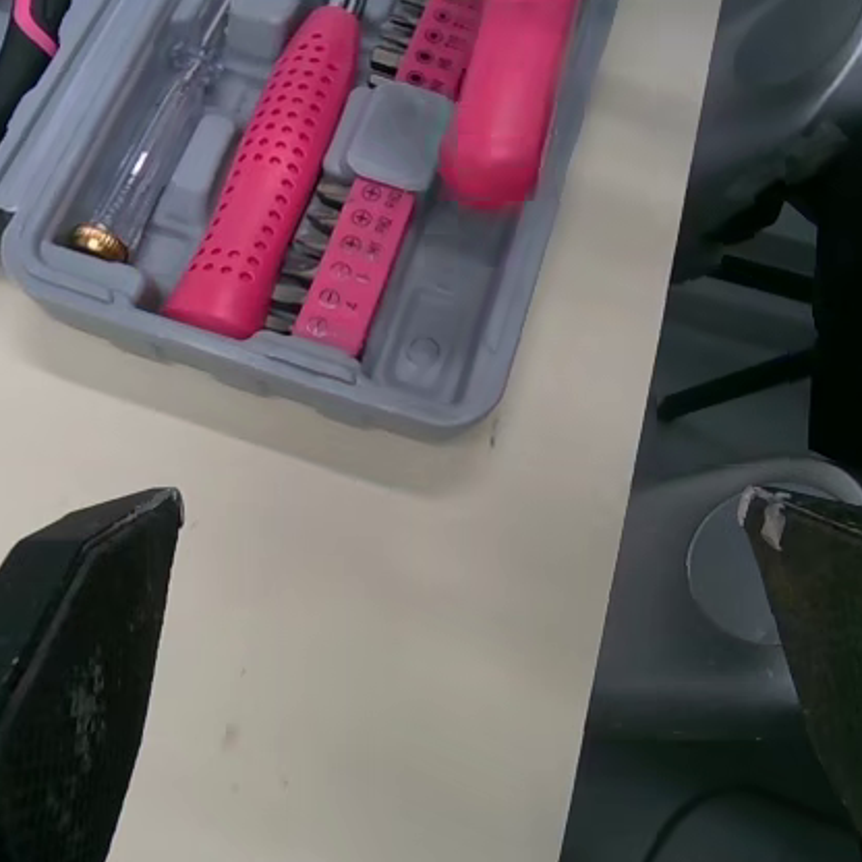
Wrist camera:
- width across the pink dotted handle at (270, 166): 0.8 inches
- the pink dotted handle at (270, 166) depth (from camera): 7.8 inches
